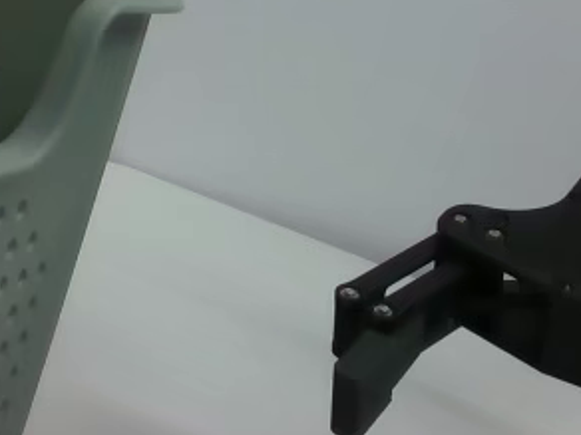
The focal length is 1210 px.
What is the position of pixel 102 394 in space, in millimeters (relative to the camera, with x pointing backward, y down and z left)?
(-520, 76, 81)

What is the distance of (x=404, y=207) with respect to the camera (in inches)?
33.96

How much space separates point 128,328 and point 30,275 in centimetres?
29.5

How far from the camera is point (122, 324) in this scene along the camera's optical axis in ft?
1.959

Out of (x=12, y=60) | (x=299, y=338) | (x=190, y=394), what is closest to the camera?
(x=12, y=60)

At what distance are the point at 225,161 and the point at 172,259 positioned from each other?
0.593 ft

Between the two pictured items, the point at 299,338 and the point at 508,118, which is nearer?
the point at 299,338

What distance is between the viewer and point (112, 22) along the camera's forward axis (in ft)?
0.904

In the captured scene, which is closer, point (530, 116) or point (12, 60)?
point (12, 60)

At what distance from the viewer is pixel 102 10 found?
27.4cm

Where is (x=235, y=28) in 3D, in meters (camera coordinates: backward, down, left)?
(-0.862, -0.136, 0.039)

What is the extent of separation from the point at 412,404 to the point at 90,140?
353 mm

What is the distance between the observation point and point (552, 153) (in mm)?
834

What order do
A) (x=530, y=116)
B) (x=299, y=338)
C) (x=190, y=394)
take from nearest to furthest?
1. (x=190, y=394)
2. (x=299, y=338)
3. (x=530, y=116)

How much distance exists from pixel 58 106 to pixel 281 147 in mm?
603

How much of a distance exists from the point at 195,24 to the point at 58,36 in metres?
0.516

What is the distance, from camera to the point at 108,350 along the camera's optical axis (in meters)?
0.564

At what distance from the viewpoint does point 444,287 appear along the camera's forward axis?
13.52 inches

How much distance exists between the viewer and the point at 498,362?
0.722 meters

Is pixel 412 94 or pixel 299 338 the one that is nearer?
pixel 299 338

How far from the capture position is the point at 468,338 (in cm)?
74.5

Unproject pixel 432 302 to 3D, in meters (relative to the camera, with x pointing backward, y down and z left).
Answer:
(-0.341, 0.024, -0.039)

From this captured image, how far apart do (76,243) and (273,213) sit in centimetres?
55.7
